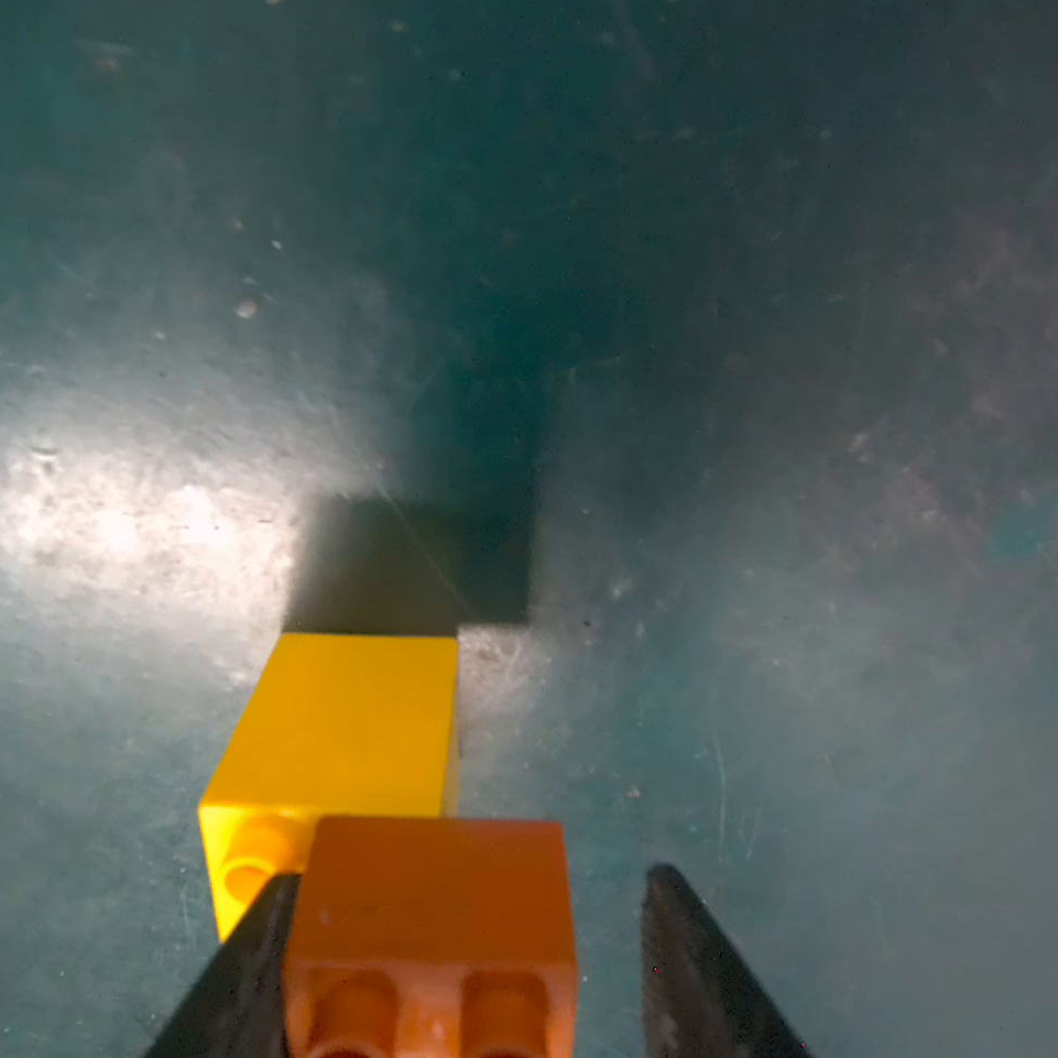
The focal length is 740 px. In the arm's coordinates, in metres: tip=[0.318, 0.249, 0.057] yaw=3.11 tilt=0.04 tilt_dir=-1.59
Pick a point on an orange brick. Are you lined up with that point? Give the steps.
Orange brick: at (431, 909)
Going straight down, the gripper lands at: (452, 921)
Error right in the image ~ -0.003 m
Error up in the image ~ 0.018 m
Image right, in the arm's axes = (cos(yaw), sin(yaw)) = (cos(3.11), sin(3.11)) = (-1.000, 0.032)
Image up, in the arm's axes = (-sin(yaw), cos(yaw)) = (-0.032, -1.000)
Move = error right * image right + error up * image up = -0.003 * (-1.000, 0.032) + 0.018 * (-0.032, -1.000) = (0.002, -0.018) m
New position = tip + move = (0.318, 0.249) + (0.002, -0.018) = (0.320, 0.231) m
Distance to move = sqrt(0.002**2 + (-0.018)**2) = 0.018 m
Lined up (within 0.02 m)? 0.018 < 0.02, so yes
